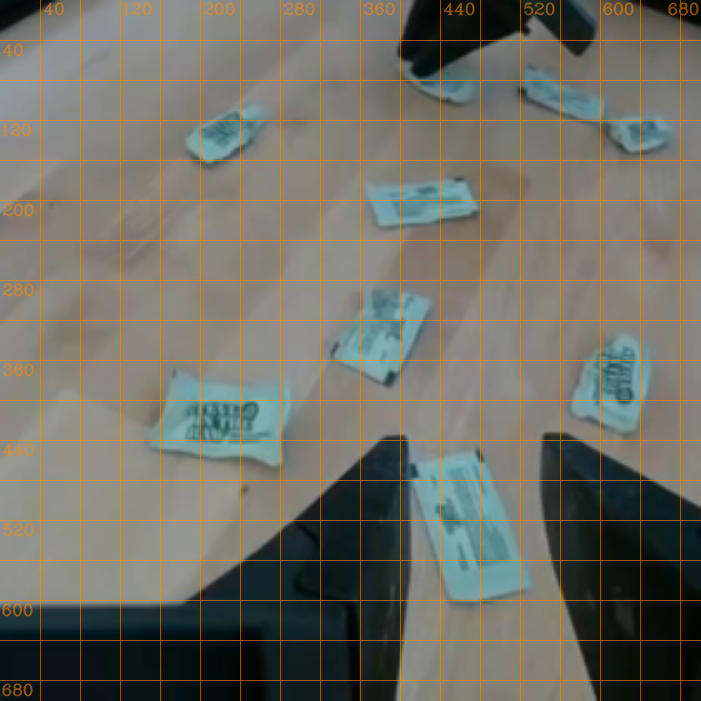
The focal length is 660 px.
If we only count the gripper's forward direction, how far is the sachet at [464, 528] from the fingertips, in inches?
around 5.3 inches
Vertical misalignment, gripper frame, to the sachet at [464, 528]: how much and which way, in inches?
down: 4.4 inches
